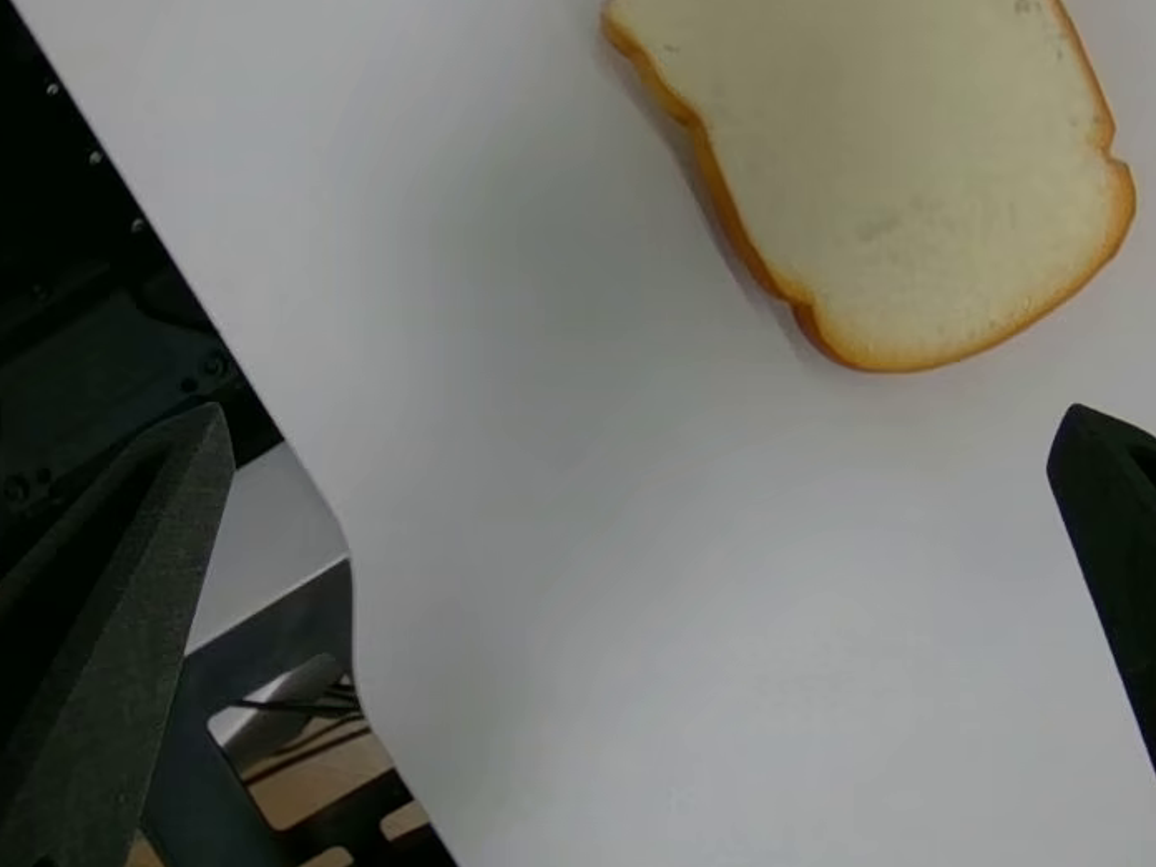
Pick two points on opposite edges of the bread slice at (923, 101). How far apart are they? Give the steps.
Actual size ≈ 10.8 cm
Edges: (718, 217), (1069, 20)
Size in the image = √((1069 - 718)² + (217 - 20)²) = 403 px
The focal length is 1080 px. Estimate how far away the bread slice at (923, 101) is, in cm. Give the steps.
Distance from the camera = focal length · actual size / size in the image = 1080 · 10.8 / 403 = 28.9 cm
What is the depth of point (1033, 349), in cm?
31.7
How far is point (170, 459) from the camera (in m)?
0.105
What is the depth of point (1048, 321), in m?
0.316
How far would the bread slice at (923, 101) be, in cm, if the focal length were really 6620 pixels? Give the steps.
Distance from the camera = focal length · actual size / size in the image = 6620 · 10.8 / 403 = 177.4 cm
